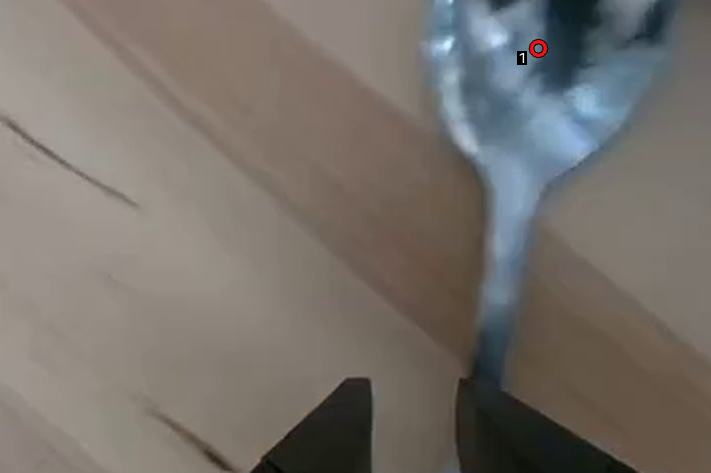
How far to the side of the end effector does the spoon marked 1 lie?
Right by 0.9 inches.
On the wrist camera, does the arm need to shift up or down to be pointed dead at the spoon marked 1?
Up.
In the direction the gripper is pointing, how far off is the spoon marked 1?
About 0.9 inches.
